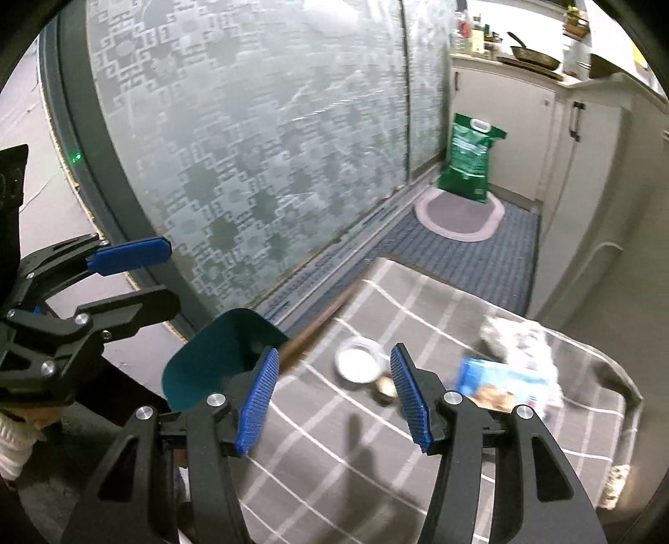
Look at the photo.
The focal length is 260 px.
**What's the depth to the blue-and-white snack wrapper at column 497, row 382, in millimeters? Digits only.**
127

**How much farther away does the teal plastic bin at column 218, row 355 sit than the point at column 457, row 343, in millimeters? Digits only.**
278

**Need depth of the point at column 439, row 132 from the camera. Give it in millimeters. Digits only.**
1132

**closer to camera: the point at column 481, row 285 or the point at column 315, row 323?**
point at column 315, row 323

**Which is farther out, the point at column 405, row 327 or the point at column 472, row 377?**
point at column 405, row 327

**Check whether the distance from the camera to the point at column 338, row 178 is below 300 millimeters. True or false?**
false

